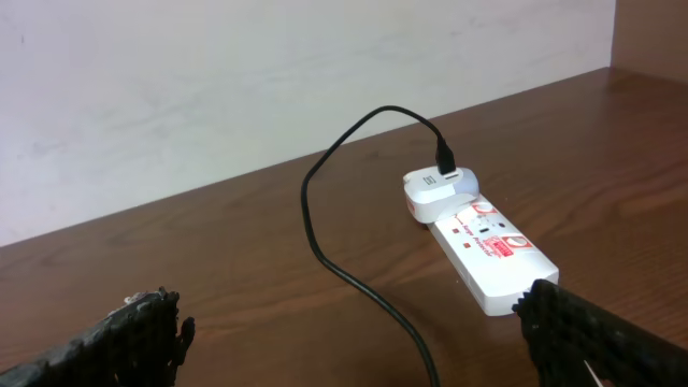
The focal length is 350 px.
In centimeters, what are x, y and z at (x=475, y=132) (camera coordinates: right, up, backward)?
(20.8, 9.1, -53.6)

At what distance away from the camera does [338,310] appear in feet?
1.028

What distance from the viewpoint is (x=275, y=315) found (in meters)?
0.326

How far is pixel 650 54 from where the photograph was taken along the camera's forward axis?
54.6 cm

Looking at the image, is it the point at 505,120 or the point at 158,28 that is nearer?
the point at 158,28

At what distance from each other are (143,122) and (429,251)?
0.490m

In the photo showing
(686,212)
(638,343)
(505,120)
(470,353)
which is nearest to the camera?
(638,343)

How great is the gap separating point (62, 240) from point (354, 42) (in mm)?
589

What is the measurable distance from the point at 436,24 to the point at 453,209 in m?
0.362

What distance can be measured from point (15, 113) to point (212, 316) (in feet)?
1.559

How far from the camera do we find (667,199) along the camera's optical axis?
32.7cm

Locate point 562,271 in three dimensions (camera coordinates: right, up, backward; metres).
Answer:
(0.185, -0.066, -0.288)

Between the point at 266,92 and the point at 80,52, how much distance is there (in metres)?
0.268

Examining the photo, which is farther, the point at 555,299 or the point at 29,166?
the point at 29,166

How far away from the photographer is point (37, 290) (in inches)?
18.59

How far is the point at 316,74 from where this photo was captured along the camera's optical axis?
1.859ft

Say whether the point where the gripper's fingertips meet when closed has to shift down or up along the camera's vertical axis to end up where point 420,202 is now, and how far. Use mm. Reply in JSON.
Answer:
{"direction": "up", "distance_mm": 25}

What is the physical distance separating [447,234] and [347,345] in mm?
135

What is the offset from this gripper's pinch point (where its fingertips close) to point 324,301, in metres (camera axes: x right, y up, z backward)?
(-0.015, -0.068, -0.231)

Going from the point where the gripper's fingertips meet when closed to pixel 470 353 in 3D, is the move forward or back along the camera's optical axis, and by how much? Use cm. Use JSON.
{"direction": "forward", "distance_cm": 15.3}

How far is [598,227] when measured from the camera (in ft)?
1.047

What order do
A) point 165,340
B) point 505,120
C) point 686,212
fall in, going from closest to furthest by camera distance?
1. point 165,340
2. point 686,212
3. point 505,120

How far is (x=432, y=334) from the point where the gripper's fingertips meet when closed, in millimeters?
202

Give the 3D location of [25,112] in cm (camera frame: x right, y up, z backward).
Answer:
(-48.1, 12.1, -52.7)

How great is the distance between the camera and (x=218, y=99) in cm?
56.1

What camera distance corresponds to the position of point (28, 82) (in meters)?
0.509
